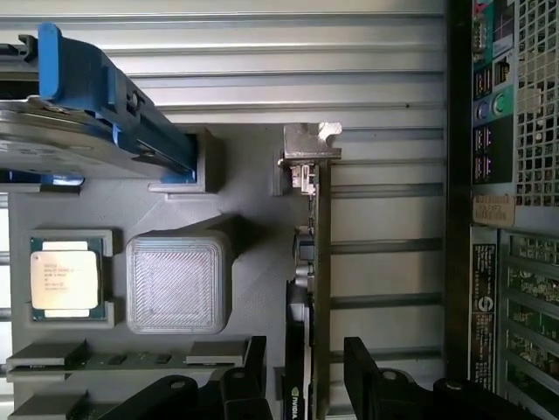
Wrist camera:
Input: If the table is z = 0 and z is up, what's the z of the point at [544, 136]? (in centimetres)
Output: 8.1 centimeters.
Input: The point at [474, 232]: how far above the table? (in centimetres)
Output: 2.1 centimeters.
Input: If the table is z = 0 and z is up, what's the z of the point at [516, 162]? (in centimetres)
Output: 6.2 centimeters.
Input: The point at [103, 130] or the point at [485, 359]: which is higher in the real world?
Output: The point at [103, 130].
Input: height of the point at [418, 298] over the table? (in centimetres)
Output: 0.0 centimeters.
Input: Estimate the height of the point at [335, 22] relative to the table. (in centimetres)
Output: 0.0 centimeters.
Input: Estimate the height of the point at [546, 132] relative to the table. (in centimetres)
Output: 8.2 centimeters.
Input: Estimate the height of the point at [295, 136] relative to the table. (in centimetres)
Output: 12.6 centimeters.
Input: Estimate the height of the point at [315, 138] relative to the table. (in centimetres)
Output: 12.6 centimeters.
